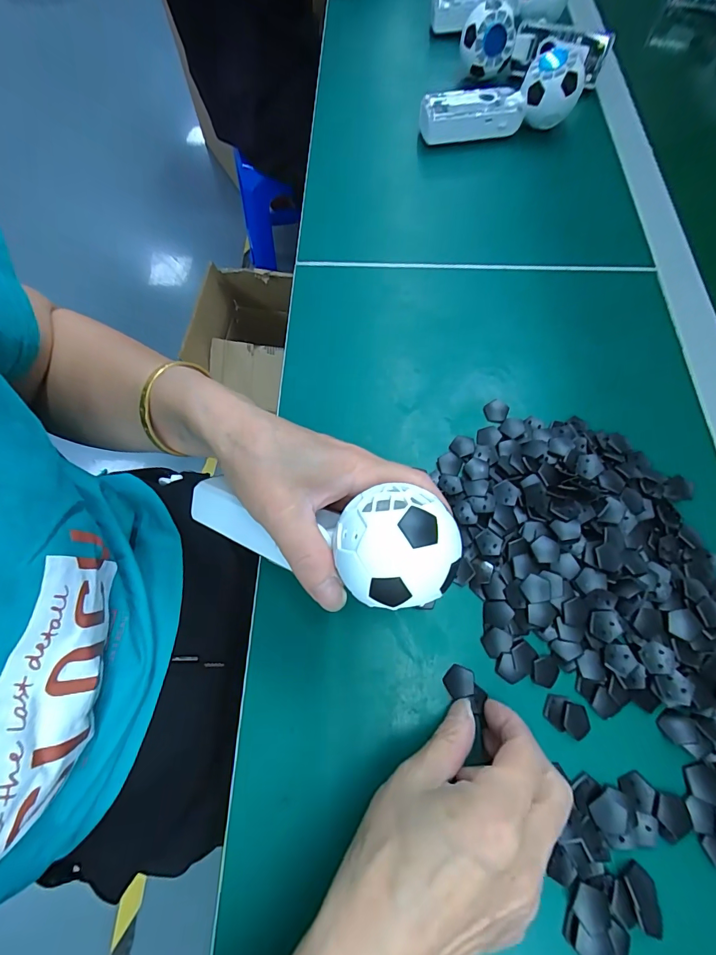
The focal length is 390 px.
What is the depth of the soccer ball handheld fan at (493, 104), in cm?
43.0
